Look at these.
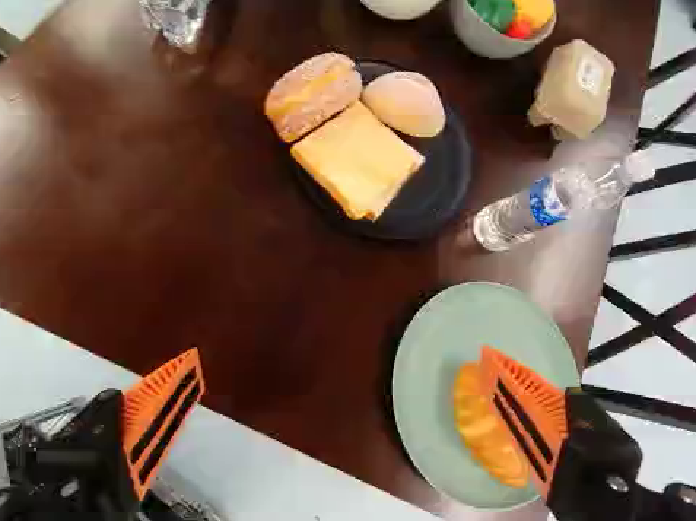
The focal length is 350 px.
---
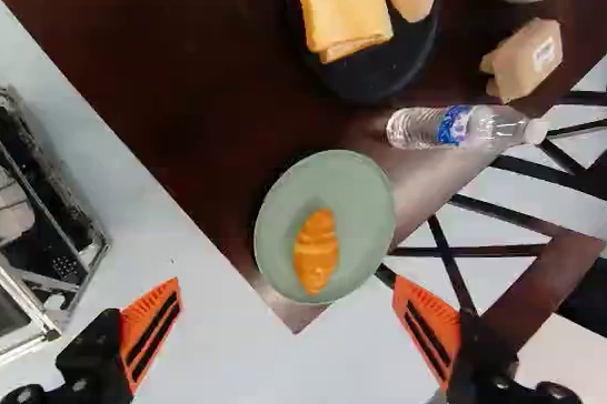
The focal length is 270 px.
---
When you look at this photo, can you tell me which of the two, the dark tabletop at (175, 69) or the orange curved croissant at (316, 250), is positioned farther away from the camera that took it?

The orange curved croissant is the farther one.

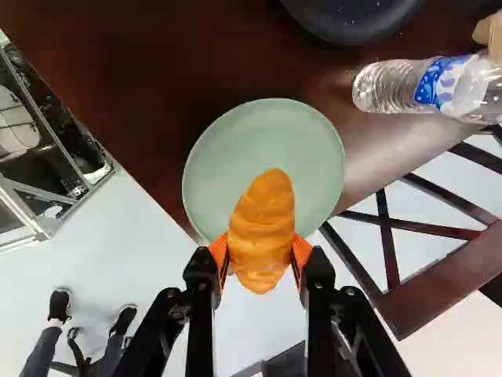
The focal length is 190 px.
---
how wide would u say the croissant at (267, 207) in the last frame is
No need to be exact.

Probably around 57 millimetres.

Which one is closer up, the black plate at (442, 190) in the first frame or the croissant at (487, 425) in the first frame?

The nearer one is the croissant.

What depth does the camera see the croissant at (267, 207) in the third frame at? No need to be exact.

Roughly 149 millimetres from the viewpoint.

